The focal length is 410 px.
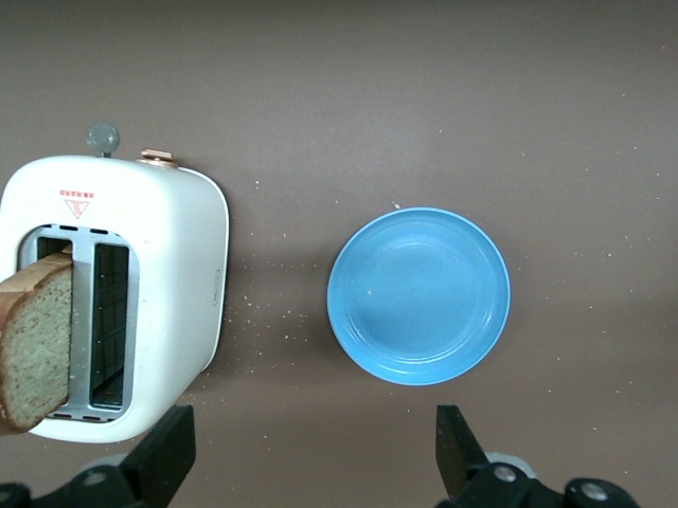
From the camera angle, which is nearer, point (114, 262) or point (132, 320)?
point (132, 320)

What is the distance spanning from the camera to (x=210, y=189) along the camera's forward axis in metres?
0.409

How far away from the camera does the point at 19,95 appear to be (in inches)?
16.96

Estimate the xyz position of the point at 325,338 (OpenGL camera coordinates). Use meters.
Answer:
(-0.019, -0.092, -0.475)

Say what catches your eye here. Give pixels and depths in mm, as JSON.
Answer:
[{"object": "toaster", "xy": [170, 265], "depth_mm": 306}, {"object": "bread slice", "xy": [37, 344], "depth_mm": 269}]

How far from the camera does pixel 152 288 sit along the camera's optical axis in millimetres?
300

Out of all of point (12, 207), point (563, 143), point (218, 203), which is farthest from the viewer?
point (563, 143)

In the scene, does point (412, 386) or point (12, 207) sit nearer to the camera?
point (12, 207)

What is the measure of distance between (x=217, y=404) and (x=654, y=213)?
55.0 centimetres

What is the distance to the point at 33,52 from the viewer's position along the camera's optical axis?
42.5 centimetres

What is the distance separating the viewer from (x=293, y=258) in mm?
461

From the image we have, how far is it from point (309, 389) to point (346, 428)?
66 millimetres

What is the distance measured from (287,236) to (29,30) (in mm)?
339

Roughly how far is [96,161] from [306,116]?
0.217 m

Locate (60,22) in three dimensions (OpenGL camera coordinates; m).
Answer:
(-0.291, 0.244, -0.422)

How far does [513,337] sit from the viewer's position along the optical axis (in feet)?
1.574

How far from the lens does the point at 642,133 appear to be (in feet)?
1.472

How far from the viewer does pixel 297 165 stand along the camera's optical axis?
0.447 metres
